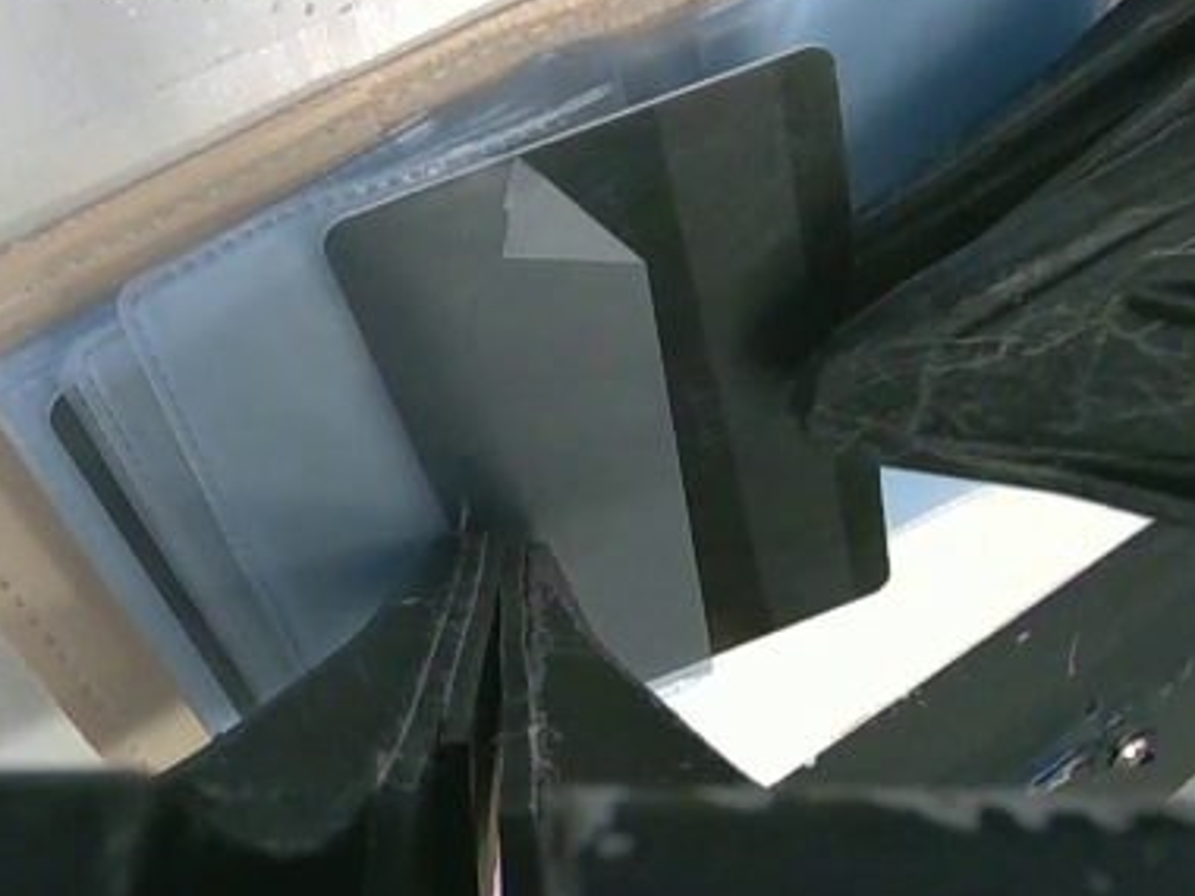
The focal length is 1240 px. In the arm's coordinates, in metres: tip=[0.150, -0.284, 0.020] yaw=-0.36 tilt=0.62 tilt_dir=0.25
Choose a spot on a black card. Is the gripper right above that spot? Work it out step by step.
Black card: pixel (595, 312)
Spot straight below the gripper: (457, 498)
Offset right in the picture ≈ 0.011 m
Offset up in the picture ≈ 0.031 m
Picture right, in the arm's axes = (cos(yaw), sin(yaw)) = (cos(-0.36), sin(-0.36)) = (0.936, -0.352)
Picture up, in the arm's axes = (-sin(yaw), cos(yaw)) = (0.352, 0.936)
Move = offset right · picture right + offset up · picture up = 0.011 · (0.936, -0.352) + 0.031 · (0.352, 0.936) = (0.021, 0.025) m
New position = tip + move = (0.150, -0.284) + (0.021, 0.025) = (0.171, -0.259) m
Distance to move = √(0.021² + 0.025²) = 0.033 m
Lined up (within 0.02 m)? 0.033 ≥ 0.02, so no
